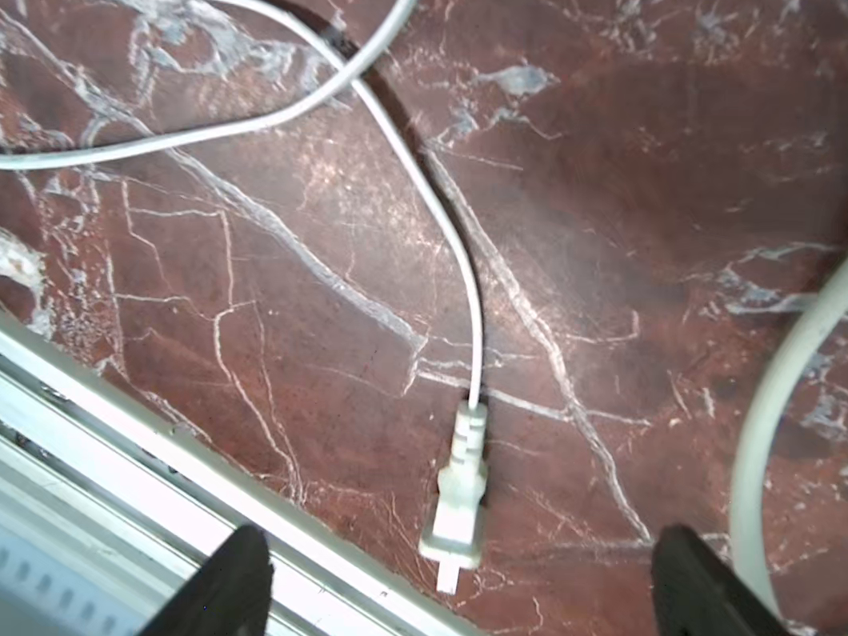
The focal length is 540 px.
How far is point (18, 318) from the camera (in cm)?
20.1
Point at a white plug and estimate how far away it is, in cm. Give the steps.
Position in the image: (453, 535)
Edges: (447, 593), (461, 403)
Span in the image = √((461 - 447)² + (593 - 403)²) = 191 px
True span ≈ 6.1 cm
Depth = focal length × true span / span in the image = 540 × 6.1 / 191 = 17.2 cm
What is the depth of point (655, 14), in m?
0.135
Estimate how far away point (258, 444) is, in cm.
20.2
